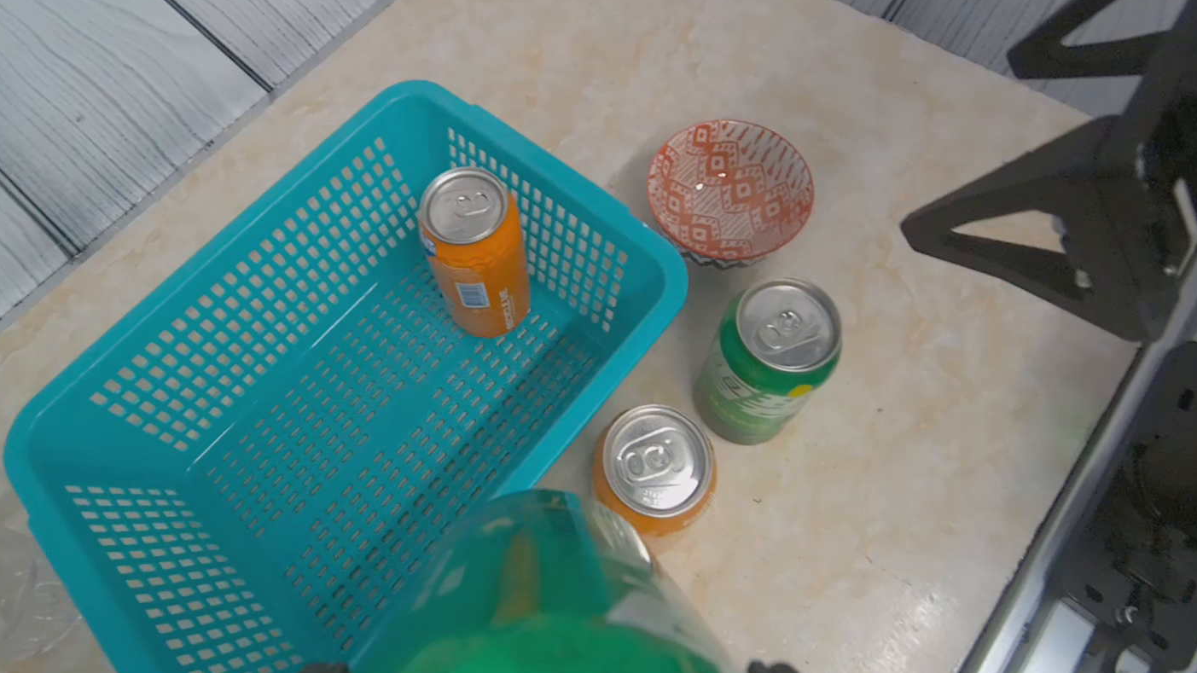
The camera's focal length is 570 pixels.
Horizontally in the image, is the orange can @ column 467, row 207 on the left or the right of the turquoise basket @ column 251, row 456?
right

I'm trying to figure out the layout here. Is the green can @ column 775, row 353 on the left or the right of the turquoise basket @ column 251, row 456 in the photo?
right

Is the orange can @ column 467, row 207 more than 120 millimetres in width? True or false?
false

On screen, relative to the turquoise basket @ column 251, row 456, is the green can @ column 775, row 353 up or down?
up

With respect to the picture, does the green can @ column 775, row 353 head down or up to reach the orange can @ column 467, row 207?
up

